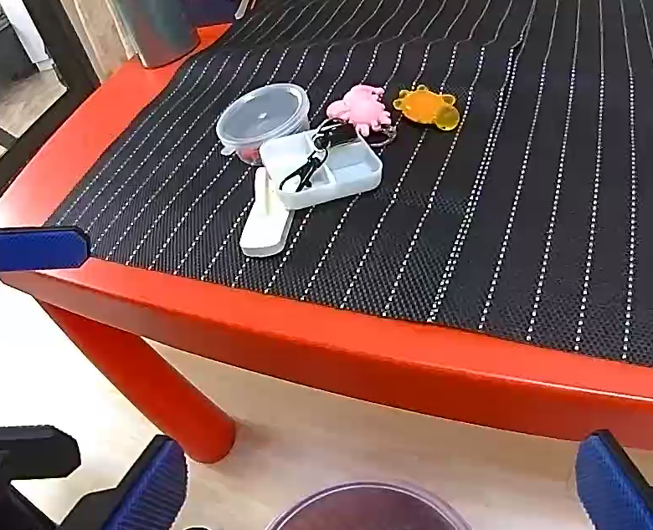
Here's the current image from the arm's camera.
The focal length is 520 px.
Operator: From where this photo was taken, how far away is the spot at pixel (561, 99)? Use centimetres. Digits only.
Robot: 28.8
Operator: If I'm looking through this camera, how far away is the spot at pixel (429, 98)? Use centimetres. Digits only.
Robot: 29.6
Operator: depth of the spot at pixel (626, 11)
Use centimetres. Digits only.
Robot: 35.8
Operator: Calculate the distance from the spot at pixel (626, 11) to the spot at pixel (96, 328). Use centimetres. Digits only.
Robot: 58.8
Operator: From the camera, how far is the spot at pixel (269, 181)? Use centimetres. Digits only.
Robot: 27.6
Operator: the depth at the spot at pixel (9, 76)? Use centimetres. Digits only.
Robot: 231.1
